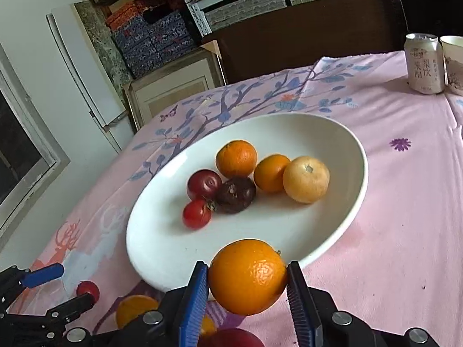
To drag a selection box from the center of the orange at pixel (247, 272) to the center of the yellow fruit at pixel (306, 175) in top-origin pixel coordinates, would the y displacement be negative or positive?
Negative
In pixel coordinates with the origin at the top-left and y increasing downward, which has the larger y value: the orange at pixel (247, 272) or the yellow fruit at pixel (306, 175)?
The orange
After spinning the image a full circle, would the yellow fruit at pixel (306, 175) lie left or right of centre?
Right
